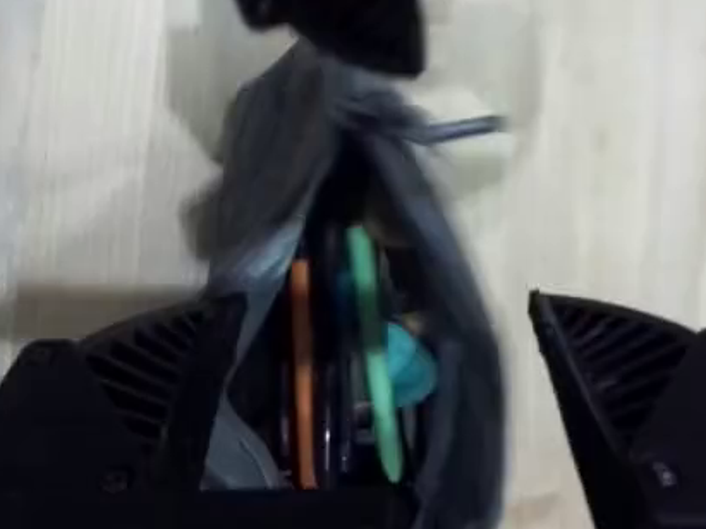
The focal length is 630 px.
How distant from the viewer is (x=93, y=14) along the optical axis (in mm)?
274

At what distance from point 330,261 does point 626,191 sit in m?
0.193

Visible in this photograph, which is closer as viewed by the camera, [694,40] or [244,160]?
[244,160]

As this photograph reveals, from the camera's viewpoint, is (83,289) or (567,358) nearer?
(567,358)

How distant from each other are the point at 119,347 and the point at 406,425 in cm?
16.5

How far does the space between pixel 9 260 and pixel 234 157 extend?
102mm

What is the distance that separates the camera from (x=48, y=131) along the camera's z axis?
10.63 inches

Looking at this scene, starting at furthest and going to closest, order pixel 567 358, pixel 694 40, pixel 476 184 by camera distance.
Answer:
1. pixel 694 40
2. pixel 476 184
3. pixel 567 358

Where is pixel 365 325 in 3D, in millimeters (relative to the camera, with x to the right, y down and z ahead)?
(5, 26, 272)

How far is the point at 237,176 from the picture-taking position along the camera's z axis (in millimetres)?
276

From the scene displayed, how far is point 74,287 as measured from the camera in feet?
0.901

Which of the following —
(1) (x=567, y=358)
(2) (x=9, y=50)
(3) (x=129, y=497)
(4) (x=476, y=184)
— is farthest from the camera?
(4) (x=476, y=184)

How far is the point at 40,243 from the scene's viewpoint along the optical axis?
270 mm

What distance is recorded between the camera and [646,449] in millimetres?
110

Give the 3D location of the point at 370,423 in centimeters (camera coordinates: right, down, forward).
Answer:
(0.8, 7.1, 28.2)

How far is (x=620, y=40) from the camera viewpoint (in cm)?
35.4

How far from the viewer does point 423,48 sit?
0.184 meters

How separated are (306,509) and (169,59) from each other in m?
0.237

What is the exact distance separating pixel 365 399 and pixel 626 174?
0.205 metres

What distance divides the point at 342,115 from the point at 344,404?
12.8 cm

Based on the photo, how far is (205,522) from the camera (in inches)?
3.90

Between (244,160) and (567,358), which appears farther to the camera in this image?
(244,160)

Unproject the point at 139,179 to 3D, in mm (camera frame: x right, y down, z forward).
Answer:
(-94, -38, 281)
